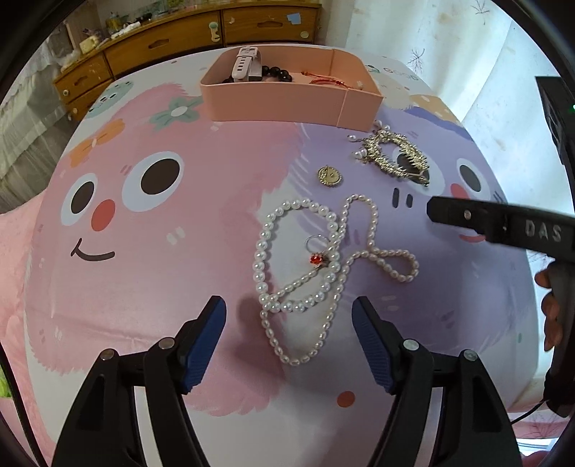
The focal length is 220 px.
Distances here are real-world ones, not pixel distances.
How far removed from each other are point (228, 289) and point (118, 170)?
17.8 centimetres

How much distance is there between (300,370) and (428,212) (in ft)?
0.458

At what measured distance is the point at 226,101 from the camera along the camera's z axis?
0.175 metres

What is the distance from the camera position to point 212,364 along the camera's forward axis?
122 millimetres

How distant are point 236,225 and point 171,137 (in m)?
0.133

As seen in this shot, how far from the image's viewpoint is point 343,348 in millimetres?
129

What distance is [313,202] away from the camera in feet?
0.540

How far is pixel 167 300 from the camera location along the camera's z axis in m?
0.134

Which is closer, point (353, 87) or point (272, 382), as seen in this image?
point (272, 382)

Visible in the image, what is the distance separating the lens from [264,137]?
7.51 inches

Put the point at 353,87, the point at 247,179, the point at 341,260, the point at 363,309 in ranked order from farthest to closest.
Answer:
1. the point at 353,87
2. the point at 247,179
3. the point at 341,260
4. the point at 363,309

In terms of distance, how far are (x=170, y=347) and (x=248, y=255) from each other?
0.288 feet

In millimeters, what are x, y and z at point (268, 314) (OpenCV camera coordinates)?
(-11, 45, 136)

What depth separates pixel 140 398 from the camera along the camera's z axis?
0.105 m

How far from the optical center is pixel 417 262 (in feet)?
0.491

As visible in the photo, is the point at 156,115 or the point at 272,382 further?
the point at 156,115

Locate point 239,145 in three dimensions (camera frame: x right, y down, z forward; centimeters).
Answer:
(-4.3, -9.1, 18.6)

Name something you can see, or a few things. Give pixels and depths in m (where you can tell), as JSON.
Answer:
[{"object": "white curtain", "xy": [449, 47]}, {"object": "red cord bracelet", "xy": [325, 81]}, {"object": "gold coin pendant", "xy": [329, 176], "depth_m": 0.172}, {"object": "pink watch", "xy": [246, 64], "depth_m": 0.171}, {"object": "pearl necklace", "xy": [260, 255]}, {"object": "red stone", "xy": [316, 257], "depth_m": 0.143}]
